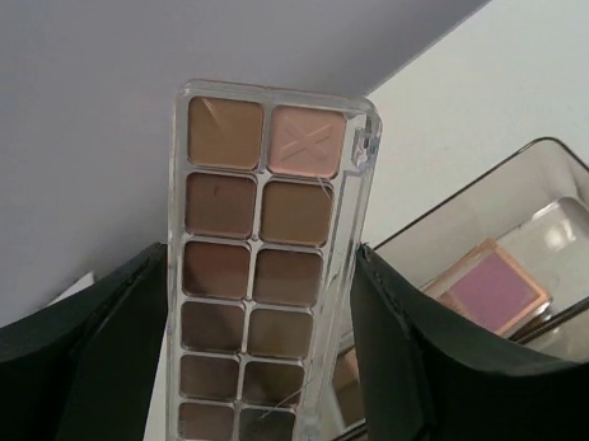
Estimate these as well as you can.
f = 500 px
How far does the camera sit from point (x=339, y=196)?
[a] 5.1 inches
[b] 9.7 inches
a
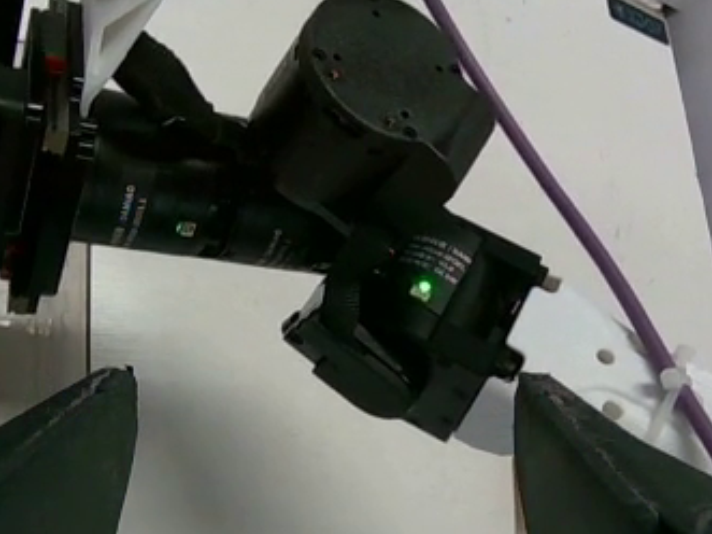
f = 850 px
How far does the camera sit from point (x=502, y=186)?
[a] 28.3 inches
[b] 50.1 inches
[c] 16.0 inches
a
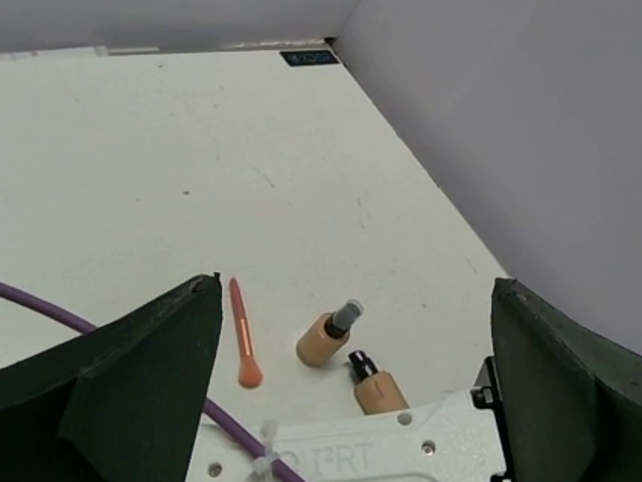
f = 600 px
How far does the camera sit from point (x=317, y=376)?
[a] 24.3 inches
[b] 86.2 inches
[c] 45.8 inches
a
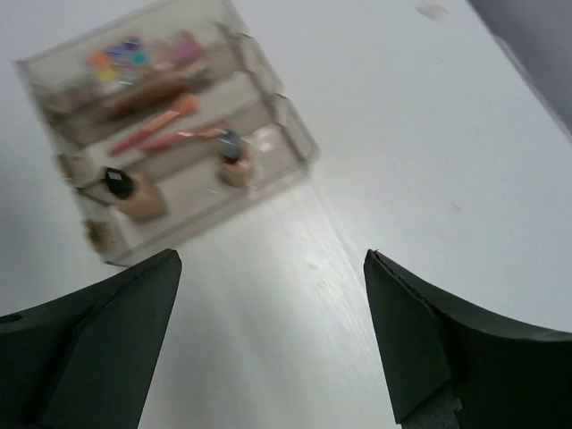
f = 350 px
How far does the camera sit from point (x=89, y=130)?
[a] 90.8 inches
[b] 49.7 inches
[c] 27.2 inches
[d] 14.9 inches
d
